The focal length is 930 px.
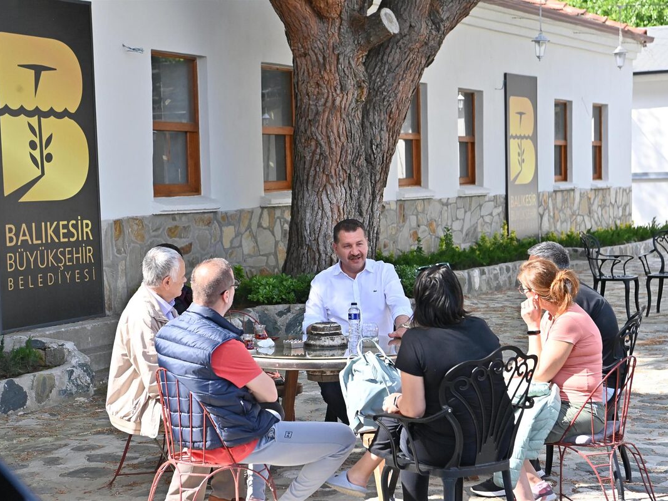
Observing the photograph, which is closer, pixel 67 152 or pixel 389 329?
pixel 389 329

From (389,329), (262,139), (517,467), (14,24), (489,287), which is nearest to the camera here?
(517,467)

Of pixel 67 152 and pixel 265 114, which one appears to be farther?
pixel 265 114

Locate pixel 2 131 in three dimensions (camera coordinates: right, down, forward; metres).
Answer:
(-2.72, -0.98, 7.63)

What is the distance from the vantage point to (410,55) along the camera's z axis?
30.2 feet

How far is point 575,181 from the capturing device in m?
17.7

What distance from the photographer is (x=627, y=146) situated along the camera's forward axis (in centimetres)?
1969

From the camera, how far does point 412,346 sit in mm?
3629

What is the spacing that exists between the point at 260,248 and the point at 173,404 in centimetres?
696

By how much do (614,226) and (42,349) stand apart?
1441cm

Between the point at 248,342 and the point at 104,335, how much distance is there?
3.61 metres

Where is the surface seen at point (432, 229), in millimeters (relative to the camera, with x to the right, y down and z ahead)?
(1467, -311, 13797)

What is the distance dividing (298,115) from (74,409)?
12.6 ft

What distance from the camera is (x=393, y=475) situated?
441 centimetres

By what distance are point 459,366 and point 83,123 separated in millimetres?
5832

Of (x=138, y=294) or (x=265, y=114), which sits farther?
(x=265, y=114)

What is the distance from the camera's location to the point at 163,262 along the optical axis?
4.69m

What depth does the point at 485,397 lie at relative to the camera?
11.9 ft

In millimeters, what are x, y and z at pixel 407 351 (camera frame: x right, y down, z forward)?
(288, 394, 3631)

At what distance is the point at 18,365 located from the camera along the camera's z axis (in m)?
6.98

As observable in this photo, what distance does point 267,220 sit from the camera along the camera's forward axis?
10.8 meters

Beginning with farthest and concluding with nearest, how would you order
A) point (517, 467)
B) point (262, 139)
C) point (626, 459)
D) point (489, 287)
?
point (489, 287) → point (262, 139) → point (626, 459) → point (517, 467)

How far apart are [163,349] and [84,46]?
17.5 feet
